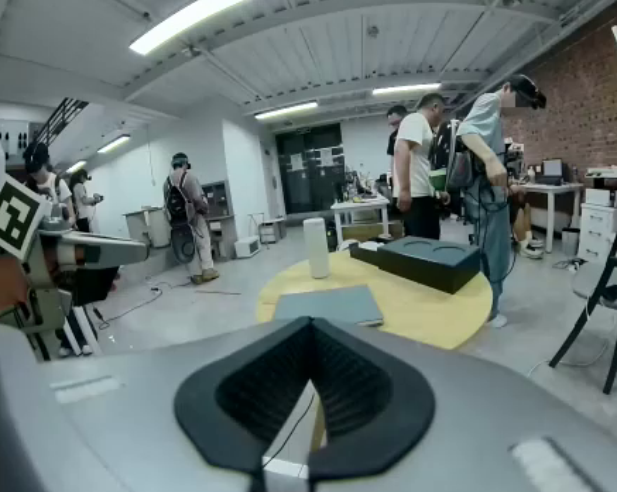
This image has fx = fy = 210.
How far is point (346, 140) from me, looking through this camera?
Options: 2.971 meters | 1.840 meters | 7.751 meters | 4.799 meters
4.799 meters

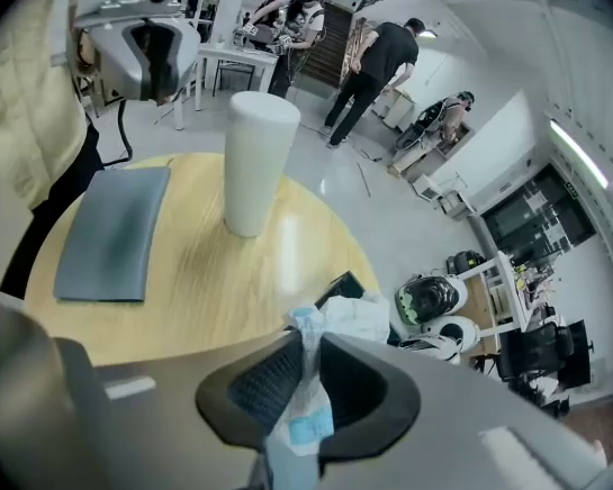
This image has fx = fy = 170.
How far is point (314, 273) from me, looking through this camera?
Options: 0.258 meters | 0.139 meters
0.258 meters

